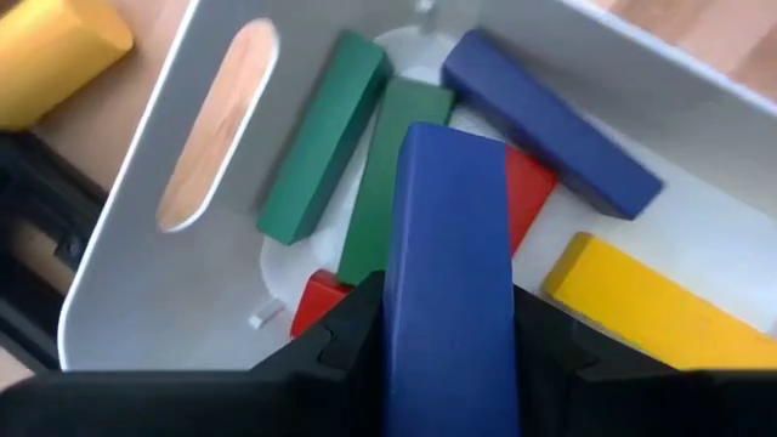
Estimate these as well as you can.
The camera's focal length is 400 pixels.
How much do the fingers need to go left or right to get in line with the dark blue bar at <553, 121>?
Right by 3.8 centimetres.
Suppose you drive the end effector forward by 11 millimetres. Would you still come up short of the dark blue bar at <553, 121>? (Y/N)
Y.
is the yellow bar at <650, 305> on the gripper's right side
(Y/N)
Y.
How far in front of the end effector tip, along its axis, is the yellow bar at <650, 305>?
Approx. 1.1 centimetres.
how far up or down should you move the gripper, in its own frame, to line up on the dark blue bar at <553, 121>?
Up by 4.4 centimetres.
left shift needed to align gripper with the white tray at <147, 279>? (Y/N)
Y.
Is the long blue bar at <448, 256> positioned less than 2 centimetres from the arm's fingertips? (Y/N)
N.
